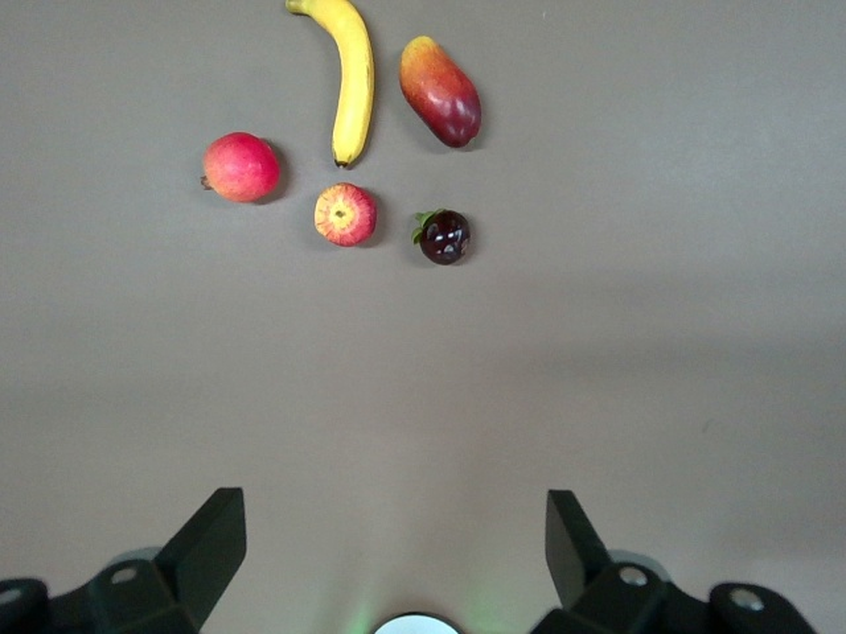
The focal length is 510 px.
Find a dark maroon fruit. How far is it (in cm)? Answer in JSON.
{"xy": [442, 234], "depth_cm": 56.3}
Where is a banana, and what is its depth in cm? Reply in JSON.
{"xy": [341, 20], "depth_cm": 54.5}
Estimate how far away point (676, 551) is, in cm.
68.3
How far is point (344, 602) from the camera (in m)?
0.726
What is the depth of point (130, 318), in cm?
65.8
